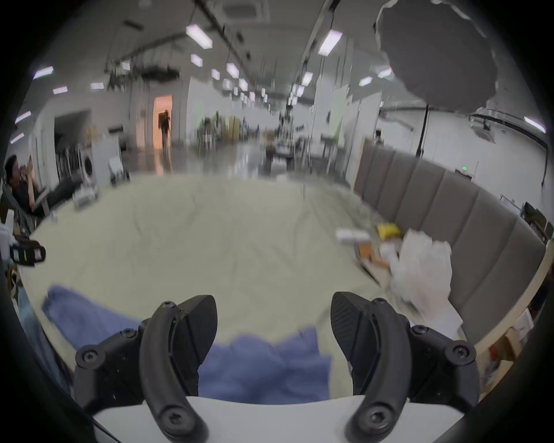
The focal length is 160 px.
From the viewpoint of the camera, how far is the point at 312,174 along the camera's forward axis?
3.49 metres

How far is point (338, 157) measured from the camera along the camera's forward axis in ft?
12.28

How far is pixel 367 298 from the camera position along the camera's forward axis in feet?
1.12

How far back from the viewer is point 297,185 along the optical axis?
1000 mm

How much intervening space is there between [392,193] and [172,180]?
4.021ft

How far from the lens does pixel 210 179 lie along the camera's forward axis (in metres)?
0.92

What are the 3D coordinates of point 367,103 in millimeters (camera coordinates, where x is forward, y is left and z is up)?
(2138, -1609, 2112)

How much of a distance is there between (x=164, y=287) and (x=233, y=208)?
41.1 centimetres

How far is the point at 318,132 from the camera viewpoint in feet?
16.53

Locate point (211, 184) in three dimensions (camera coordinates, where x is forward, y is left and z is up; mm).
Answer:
(851, 363, 208)

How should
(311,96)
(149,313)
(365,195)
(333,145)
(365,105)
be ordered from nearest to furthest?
(149,313) → (365,195) → (365,105) → (333,145) → (311,96)

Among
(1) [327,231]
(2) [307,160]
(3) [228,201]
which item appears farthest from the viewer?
(2) [307,160]

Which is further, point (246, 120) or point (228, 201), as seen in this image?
point (246, 120)

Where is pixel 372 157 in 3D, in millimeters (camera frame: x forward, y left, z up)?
(823, -562, 382)

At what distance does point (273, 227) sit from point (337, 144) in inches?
137.99

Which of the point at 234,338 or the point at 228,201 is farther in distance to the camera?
the point at 228,201

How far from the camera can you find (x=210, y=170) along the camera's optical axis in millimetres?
3104

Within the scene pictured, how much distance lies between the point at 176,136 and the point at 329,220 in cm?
744.0

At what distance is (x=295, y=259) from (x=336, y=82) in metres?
6.46

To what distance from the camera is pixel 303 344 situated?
9.38 inches

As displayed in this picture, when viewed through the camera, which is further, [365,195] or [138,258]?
[365,195]

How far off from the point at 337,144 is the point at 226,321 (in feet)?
12.67

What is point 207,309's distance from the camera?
73 mm
